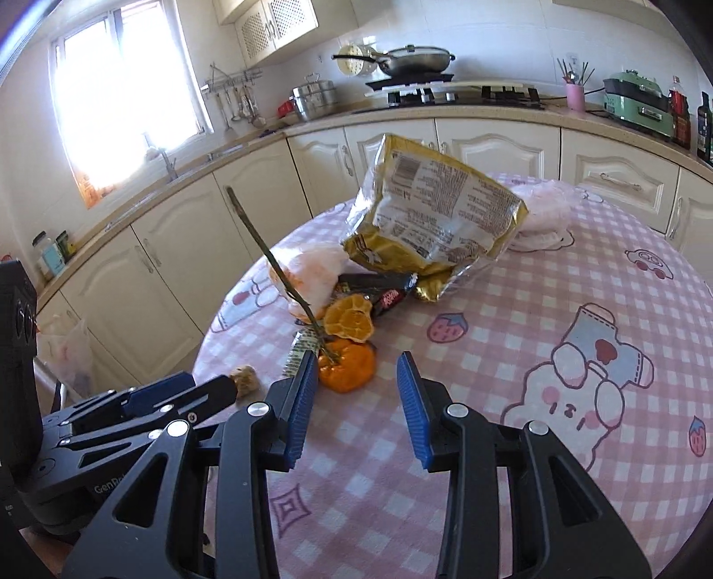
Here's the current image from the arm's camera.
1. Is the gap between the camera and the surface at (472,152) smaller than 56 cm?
no
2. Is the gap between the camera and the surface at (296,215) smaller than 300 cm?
yes
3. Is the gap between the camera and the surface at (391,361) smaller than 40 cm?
yes
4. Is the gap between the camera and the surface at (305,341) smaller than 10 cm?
no
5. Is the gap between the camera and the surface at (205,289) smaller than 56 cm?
no
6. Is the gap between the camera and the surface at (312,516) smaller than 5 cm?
no
